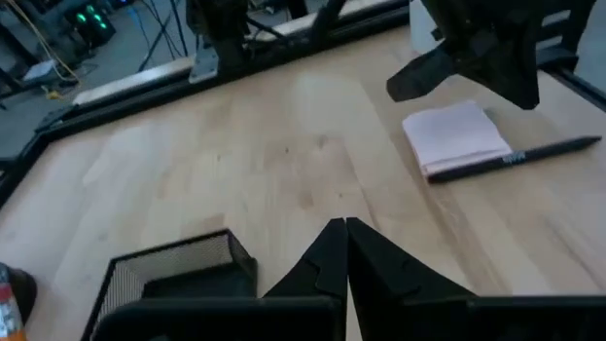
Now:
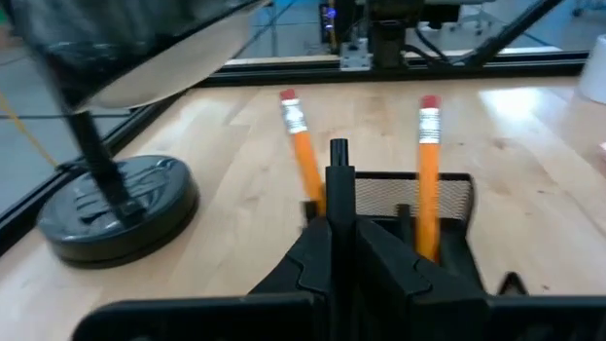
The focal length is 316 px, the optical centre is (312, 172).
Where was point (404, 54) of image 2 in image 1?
[246, 46]
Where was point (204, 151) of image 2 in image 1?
[52, 228]
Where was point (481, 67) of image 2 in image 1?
[327, 38]
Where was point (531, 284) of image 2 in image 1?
hidden
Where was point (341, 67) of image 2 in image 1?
[190, 79]
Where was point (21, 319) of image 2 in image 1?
out of view
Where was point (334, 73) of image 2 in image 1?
[184, 87]
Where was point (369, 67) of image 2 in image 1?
[216, 72]
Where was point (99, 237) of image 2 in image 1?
out of view
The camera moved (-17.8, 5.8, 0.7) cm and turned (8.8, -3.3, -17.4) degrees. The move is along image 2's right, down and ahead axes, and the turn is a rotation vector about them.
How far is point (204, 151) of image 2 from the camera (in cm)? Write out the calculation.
Same point in image 1: (52, 228)
Lens distortion: small
Corrected for the turn = (52, 228) rotated by (-8.8, 3.3, 17.4) degrees = (65, 198)
Disparity in x = 65 - 204 = -139 px
Pixels from centre = 65 - 312 = -247 px
Depth = (focal length * move right - pixels from centre * move ahead) / disparity = (316 * (-17.8) - (-247) * 0.7) / (-139) = (-5624.8 - (-172.9)) / (-139) = -5451.9 / (-139) = 39.2 cm
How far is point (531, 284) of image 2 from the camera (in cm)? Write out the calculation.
Same point in image 1: hidden, so can't triangulate
Depth ≈ 20.9 cm
